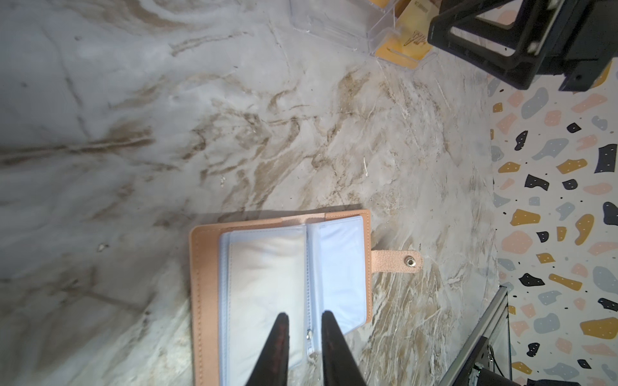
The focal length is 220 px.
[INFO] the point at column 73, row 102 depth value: 98 millimetres
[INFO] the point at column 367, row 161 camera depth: 226 millimetres
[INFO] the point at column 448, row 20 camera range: 163 millimetres
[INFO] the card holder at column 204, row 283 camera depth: 123 millimetres
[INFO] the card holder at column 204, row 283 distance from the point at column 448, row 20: 241 millimetres
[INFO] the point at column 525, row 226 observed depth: 541 millimetres
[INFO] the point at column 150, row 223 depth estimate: 114 millimetres
